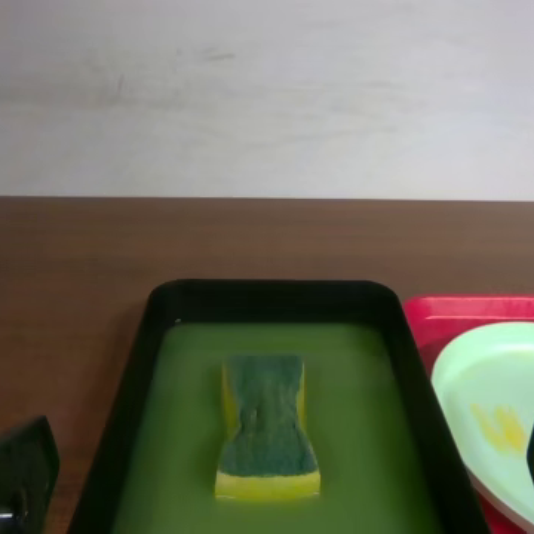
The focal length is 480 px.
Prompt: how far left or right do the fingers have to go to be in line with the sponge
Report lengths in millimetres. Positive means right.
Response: -16

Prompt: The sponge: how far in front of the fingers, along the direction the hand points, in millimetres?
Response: 137

